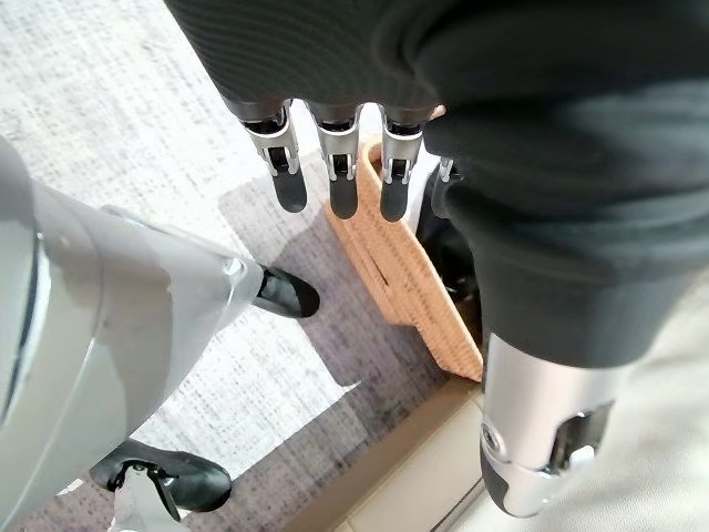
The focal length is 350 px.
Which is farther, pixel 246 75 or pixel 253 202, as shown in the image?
pixel 253 202

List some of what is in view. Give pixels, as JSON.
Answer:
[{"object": "bucket", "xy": [410, 278]}]

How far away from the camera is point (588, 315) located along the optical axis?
61 mm

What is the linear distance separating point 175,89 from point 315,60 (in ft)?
2.146

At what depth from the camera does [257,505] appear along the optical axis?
572mm

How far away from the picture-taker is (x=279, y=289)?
572mm

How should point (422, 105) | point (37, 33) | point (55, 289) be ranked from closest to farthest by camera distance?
point (422, 105), point (55, 289), point (37, 33)

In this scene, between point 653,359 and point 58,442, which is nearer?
point 58,442

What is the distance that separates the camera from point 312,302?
2.027 ft

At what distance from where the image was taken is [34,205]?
124 mm

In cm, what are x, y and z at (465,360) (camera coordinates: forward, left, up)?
(50.4, -14.8, -11.0)

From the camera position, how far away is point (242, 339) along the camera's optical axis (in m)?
0.582

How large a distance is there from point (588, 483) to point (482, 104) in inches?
20.43

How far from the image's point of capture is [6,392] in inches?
4.43

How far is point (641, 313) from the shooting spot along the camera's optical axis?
2.35 inches

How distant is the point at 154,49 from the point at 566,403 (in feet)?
2.467

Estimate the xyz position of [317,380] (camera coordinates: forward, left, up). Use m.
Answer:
(0.623, 0.083, -0.172)

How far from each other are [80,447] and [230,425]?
44.6 centimetres
